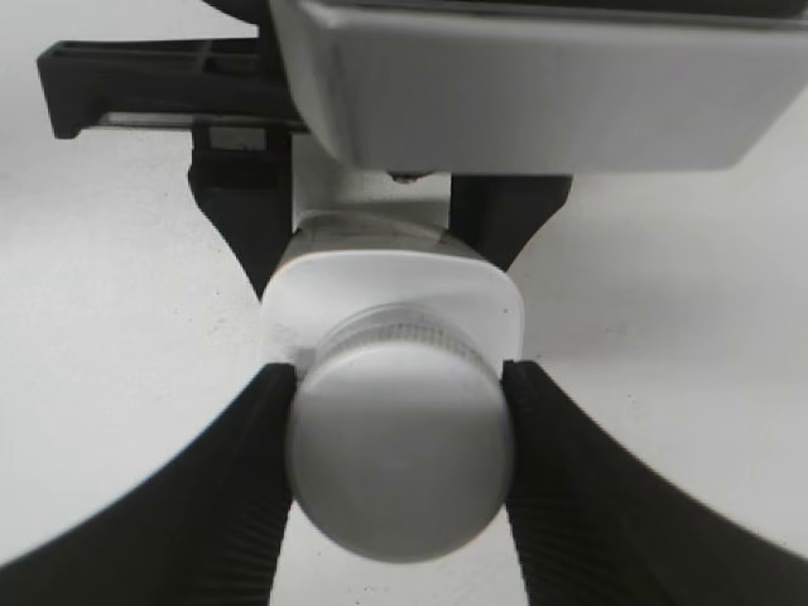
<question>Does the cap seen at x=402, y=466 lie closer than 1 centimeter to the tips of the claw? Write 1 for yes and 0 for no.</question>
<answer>0</answer>
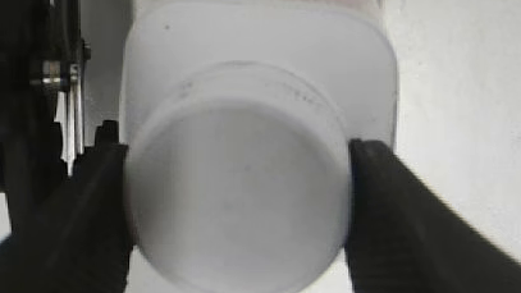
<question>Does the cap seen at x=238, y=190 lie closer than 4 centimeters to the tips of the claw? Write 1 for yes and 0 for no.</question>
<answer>1</answer>
